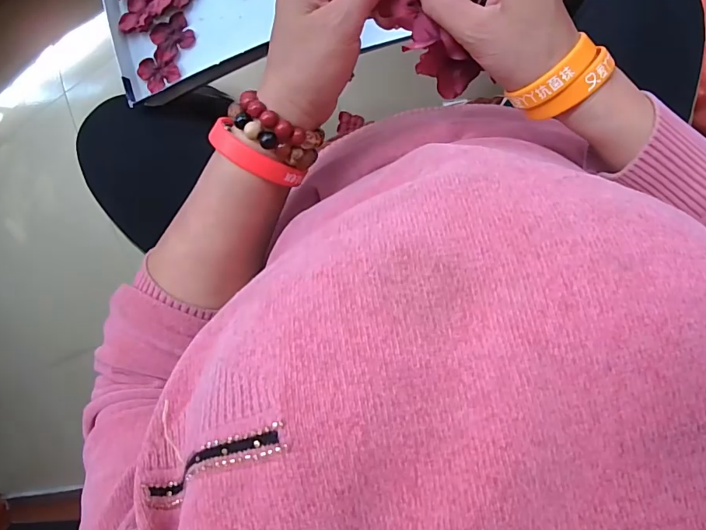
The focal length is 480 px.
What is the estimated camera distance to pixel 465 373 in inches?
5.51

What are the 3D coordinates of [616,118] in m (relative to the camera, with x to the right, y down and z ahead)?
(0.138, -0.081, 0.218)

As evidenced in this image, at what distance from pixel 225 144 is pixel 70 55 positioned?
1011 millimetres

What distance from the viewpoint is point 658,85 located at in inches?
14.85

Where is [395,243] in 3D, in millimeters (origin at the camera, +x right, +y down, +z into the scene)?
(15, -7, 163)

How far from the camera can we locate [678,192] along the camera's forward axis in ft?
0.73

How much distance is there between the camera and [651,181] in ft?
0.74

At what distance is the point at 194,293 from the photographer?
0.28 metres

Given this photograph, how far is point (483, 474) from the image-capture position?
0.393ft

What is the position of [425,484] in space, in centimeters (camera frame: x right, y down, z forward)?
(1.9, 6.3, 12.7)

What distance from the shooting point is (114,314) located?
11.20 inches

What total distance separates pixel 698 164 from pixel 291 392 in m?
0.25

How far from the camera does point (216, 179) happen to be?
27.1 cm

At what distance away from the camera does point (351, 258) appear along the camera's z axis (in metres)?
0.16
